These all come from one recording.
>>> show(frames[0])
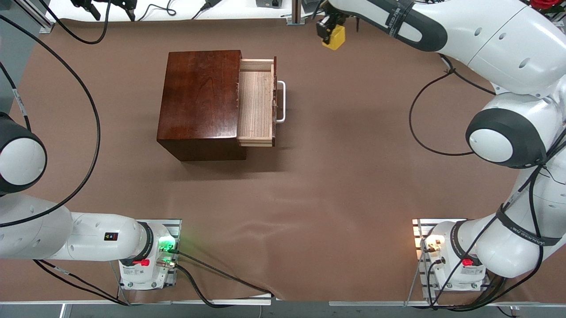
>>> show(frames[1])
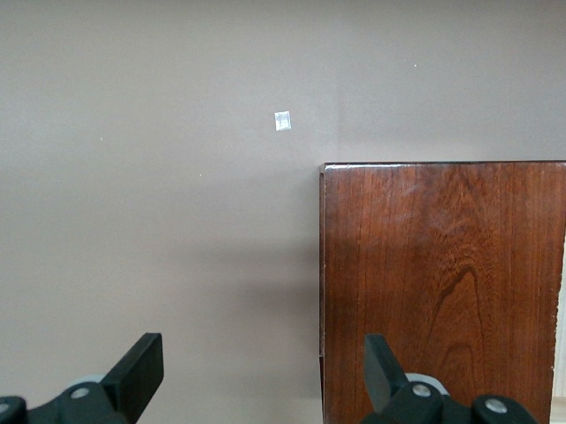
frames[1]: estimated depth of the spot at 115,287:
616 mm.
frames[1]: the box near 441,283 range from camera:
374 mm.
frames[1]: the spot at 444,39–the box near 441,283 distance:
397 mm.
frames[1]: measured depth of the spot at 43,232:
611 mm.
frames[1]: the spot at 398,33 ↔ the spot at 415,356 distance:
475 mm.
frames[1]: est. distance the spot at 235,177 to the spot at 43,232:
363 mm.
